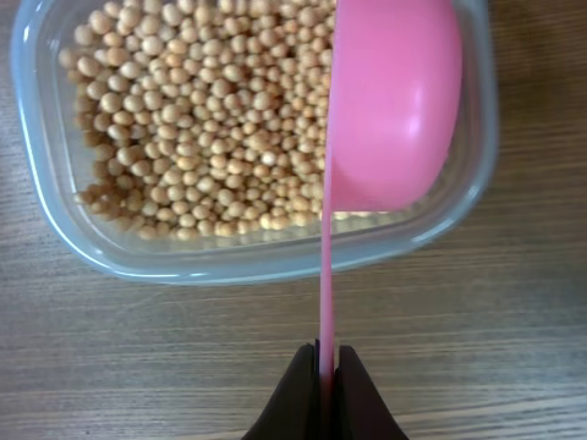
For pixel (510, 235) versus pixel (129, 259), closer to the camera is pixel (129, 259).
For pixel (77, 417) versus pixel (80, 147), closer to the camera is pixel (80, 147).
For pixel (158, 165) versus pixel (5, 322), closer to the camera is pixel (158, 165).
